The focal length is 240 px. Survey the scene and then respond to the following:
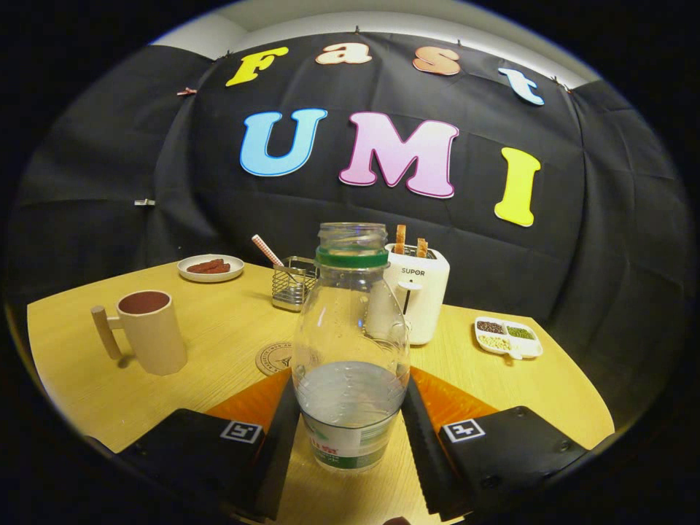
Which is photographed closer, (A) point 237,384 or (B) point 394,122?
(A) point 237,384

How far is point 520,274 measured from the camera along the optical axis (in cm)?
61.6

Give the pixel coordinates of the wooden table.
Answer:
[76,379]

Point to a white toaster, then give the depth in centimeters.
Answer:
(418,299), 35.1 centimeters

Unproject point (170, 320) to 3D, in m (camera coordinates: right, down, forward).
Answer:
(-0.212, 0.075, 0.214)

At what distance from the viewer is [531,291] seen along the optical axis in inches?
24.31

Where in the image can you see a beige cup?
(151,332)

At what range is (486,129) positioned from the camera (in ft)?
1.809

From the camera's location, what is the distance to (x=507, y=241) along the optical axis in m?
0.608

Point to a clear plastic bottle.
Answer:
(351, 350)

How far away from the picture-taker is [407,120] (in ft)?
1.957

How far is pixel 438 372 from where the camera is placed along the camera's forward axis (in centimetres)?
29.9

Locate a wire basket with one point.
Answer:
(292,283)

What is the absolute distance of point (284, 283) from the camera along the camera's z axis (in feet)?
1.580

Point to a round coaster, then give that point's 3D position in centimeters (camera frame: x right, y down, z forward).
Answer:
[272,359], at (-10.3, 14.5, 28.0)

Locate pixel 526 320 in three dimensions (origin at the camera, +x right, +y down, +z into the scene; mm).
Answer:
(471, 172, 493)

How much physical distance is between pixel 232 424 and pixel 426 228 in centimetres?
66.5

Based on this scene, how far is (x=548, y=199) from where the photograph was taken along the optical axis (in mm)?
550

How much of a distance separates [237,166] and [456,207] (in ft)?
2.473

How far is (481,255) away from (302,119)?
2.497 ft

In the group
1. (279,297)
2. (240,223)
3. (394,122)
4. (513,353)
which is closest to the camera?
(513,353)

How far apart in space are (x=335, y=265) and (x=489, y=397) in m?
0.319
